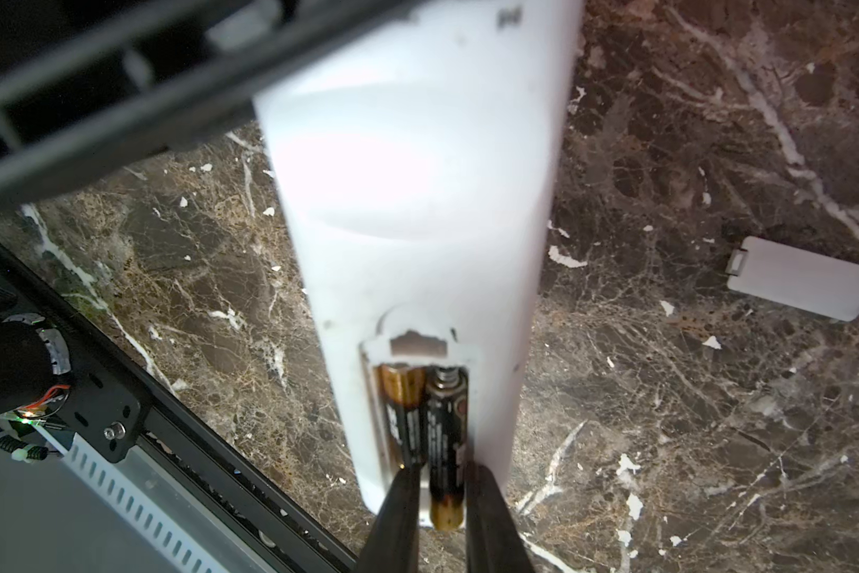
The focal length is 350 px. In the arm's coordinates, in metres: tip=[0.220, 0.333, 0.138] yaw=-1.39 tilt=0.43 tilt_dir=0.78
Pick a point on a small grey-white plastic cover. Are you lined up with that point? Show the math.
Small grey-white plastic cover: at (815, 282)
Where the gripper would land: (436, 488)
Gap right in the picture: about 0.154 m
Gap up in the picture: about 0.044 m
Picture right, in the arm's axes = (cos(yaw), sin(yaw)) = (cos(-1.39), sin(-1.39)) = (0.180, -0.984)
Picture up, in the arm's axes = (-sin(yaw), cos(yaw)) = (0.984, 0.180)
Move = gap right * picture right + gap up * picture up = 0.154 * (0.180, -0.984) + 0.044 * (0.984, 0.180) = (0.071, -0.144) m
Target = tip + move = (0.220, 0.333) + (0.071, -0.144) = (0.291, 0.189) m
Length of the move = sqrt(0.071^2 + (-0.144)^2) = 0.161 m
Lined up (within 0.02 m)? 0.161 >= 0.02, so no
